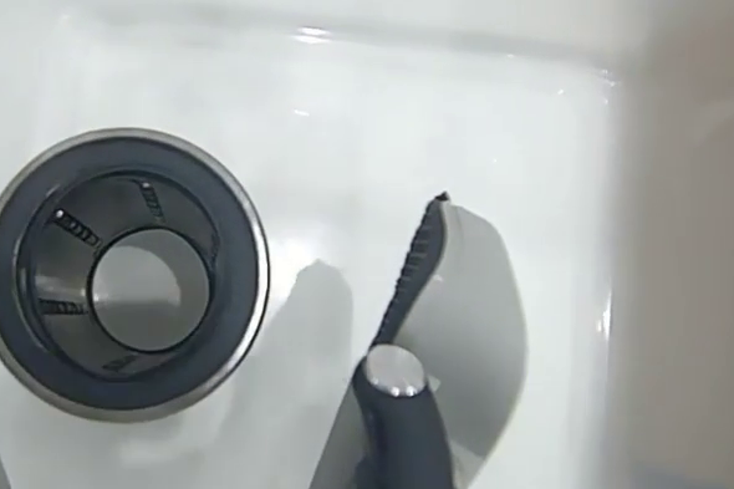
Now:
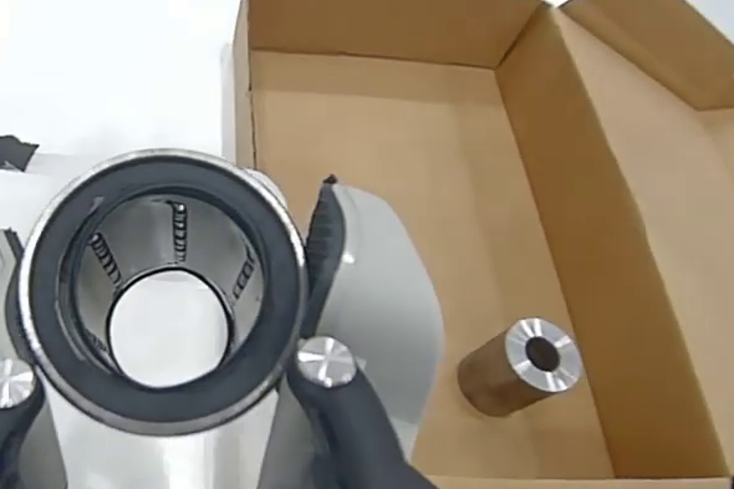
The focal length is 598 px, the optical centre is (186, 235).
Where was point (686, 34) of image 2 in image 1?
out of view
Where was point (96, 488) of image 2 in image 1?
hidden
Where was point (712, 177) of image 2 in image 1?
out of view
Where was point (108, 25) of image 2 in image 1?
out of view
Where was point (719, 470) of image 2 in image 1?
out of view
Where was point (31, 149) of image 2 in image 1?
out of view
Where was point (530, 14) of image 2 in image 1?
out of view
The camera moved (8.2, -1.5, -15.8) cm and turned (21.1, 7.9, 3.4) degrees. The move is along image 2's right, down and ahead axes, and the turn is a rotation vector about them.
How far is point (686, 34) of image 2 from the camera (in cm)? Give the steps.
Match in image 1: out of view, so can't triangulate
Depth ≈ 41.0 cm
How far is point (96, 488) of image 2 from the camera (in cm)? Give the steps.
Match in image 1: hidden, so can't triangulate
Depth ≈ 29.5 cm
